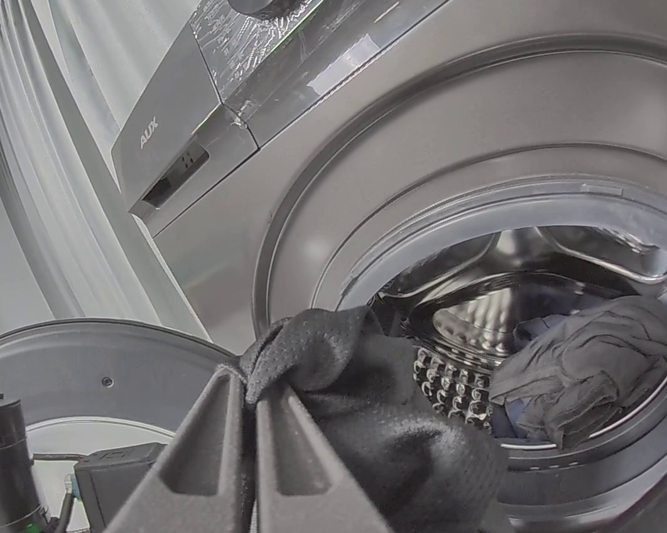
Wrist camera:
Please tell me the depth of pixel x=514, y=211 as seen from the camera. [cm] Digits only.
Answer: 16.9
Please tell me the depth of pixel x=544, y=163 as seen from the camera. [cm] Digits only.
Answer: 15.7
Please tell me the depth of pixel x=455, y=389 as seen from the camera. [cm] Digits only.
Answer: 53.2
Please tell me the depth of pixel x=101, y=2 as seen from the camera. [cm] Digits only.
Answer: 72.6
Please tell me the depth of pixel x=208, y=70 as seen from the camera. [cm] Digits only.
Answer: 19.1
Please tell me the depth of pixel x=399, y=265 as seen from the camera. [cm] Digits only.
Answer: 21.6
